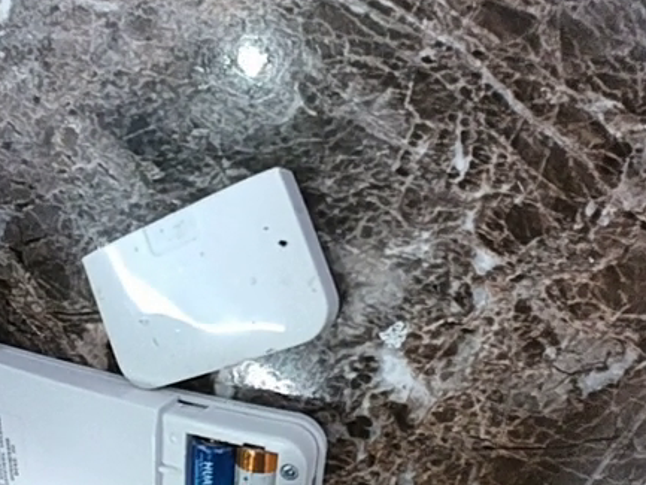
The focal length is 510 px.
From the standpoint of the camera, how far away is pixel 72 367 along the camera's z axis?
0.118m

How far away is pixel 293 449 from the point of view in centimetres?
10.1

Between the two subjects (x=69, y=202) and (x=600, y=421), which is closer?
(x=600, y=421)

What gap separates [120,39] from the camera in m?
0.122

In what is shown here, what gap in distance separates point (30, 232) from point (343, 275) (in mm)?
91

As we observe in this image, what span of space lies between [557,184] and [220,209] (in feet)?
0.236

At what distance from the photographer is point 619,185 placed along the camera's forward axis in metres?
0.097

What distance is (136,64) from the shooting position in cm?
12.1

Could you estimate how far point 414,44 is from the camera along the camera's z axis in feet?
0.349

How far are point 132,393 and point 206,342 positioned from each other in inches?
0.93

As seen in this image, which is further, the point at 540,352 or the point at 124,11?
the point at 124,11

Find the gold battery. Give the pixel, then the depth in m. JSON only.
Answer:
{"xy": [255, 461], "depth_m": 0.102}

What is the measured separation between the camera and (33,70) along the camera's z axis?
5.10 inches

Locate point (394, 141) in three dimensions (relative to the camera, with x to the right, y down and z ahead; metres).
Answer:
(0.016, -0.022, 0.108)

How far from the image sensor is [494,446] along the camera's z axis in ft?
0.341

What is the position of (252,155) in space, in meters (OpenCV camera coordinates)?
(-0.016, -0.020, 0.115)

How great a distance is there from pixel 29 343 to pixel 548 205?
14.3cm
